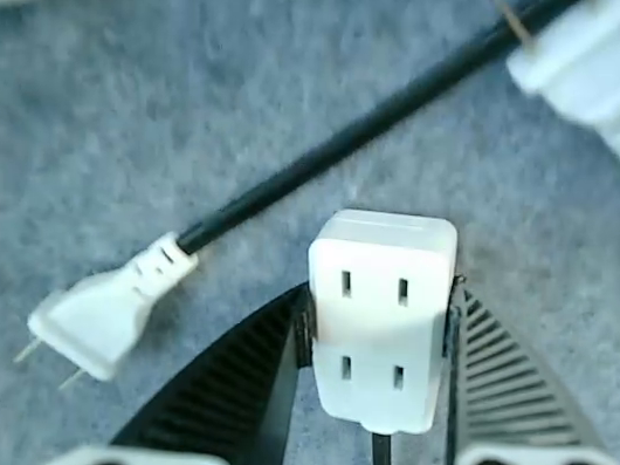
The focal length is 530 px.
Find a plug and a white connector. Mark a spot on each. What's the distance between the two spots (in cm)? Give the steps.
Plug: pixel (587, 62), depth ≈ 11.8 cm
White connector: pixel (381, 267), depth ≈ 12.0 cm
Gap across the image ≈ 6.5 cm
Depth gap = 12.0 - 11.8 = 0.2 cm
Total distance = √(gap across the image² + depth gap²) = √(6.5² + 0.2²) = 6.5 cm
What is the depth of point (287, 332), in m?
0.114
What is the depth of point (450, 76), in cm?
12.8
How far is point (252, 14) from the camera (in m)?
0.122
